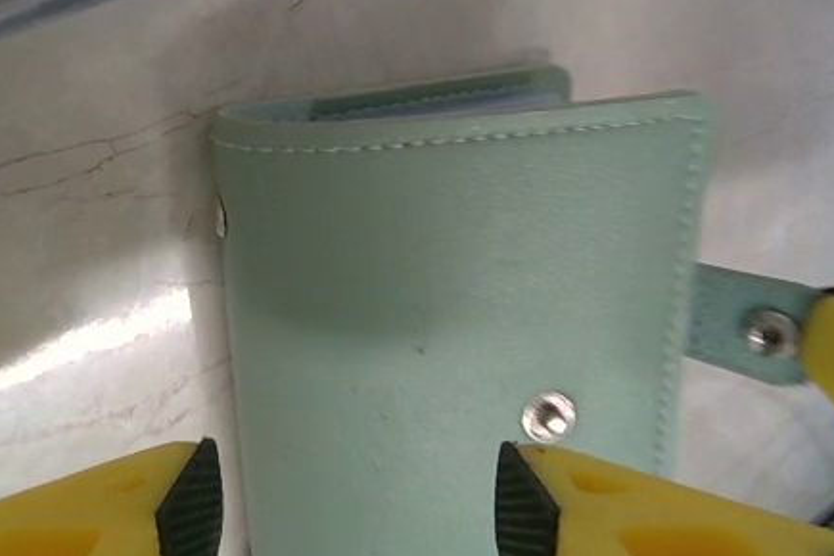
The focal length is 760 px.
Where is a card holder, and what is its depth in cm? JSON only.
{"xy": [455, 252], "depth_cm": 11.2}
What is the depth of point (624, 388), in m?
0.126
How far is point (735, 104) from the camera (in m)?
0.198
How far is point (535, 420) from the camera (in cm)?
12.3
